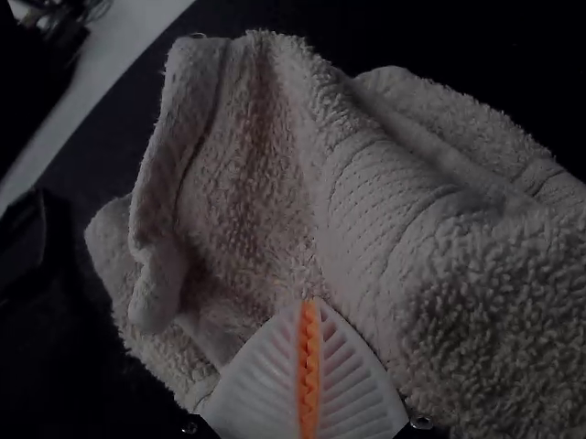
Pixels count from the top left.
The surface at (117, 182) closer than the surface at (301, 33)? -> No.
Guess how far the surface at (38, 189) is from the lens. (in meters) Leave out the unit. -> 0.328
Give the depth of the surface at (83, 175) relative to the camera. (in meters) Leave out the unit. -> 0.329
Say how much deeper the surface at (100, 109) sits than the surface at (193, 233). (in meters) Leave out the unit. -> 0.249
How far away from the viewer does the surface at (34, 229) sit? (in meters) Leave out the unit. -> 0.346
